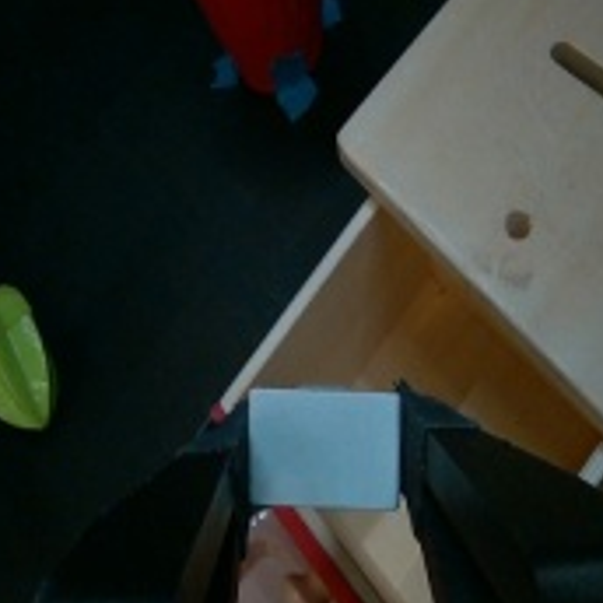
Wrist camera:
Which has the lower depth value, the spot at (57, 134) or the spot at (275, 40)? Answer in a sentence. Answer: The spot at (275, 40) is the nearer one.
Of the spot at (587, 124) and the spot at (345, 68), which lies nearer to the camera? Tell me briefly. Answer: the spot at (587, 124)
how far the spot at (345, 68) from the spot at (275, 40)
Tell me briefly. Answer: Just about 5.5 cm.
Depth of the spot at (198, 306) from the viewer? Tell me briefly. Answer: Looks like 33.7 cm.
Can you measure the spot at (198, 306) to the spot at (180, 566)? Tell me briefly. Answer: Looks like 26.6 cm.
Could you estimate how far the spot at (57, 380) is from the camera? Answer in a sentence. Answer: The spot at (57, 380) sits about 34.3 cm away.
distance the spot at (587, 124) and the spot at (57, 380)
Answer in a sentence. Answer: My estimate is 30.5 cm.
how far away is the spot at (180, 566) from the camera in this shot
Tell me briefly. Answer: Roughly 7.6 cm from the viewpoint.
